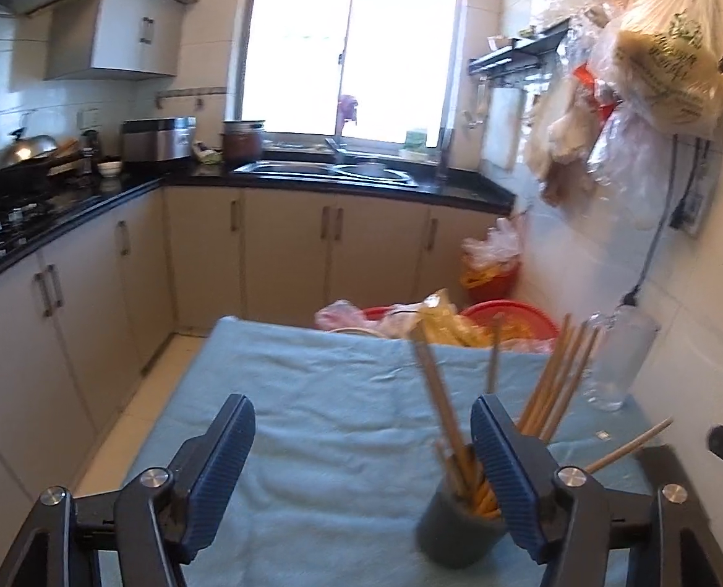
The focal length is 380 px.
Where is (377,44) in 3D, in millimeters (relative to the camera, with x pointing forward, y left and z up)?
(1681, -82, 1305)

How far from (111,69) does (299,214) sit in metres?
1.06

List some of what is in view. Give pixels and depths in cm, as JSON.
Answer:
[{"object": "blue cloth", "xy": [305, 446], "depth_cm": 39.0}]

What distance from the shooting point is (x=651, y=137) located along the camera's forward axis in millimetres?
548

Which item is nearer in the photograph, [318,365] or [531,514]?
[531,514]

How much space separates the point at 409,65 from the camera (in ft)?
5.67

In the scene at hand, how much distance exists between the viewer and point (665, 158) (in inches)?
21.10

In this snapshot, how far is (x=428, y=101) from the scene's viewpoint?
5.935ft

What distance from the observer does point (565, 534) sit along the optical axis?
56mm

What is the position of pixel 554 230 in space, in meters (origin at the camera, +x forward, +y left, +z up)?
(1.069, -0.602, 0.199)

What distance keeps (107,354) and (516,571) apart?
133.2cm

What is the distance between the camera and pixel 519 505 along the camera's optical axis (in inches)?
2.86

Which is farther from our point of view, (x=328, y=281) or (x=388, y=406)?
(x=328, y=281)

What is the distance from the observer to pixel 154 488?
67mm

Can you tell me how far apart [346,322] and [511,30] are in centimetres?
157.1

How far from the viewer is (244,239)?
1497mm

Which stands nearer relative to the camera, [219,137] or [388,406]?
[388,406]

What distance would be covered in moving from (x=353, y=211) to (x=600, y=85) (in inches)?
39.59
